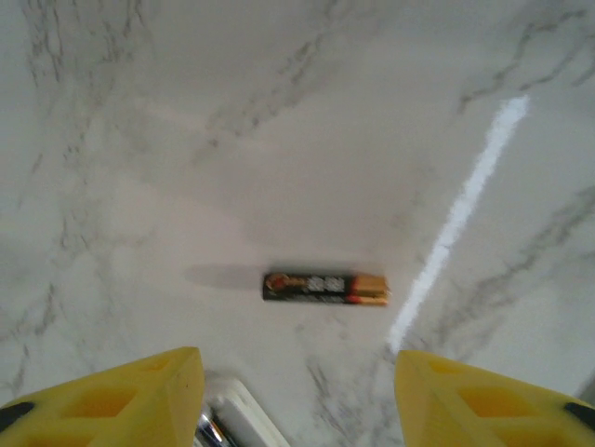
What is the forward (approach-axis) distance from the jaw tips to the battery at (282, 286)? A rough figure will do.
4 cm
